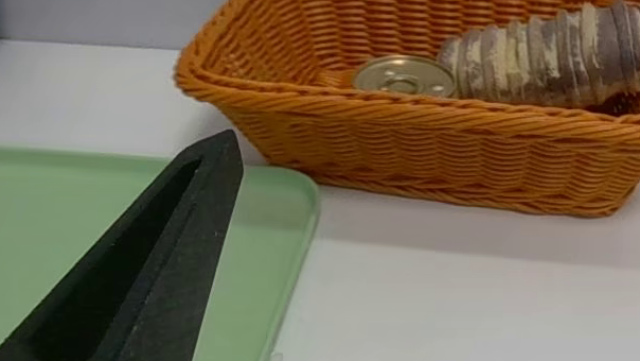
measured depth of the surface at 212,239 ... 12 cm
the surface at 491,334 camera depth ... 34 cm
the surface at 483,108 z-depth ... 35 cm
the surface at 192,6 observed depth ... 58 cm
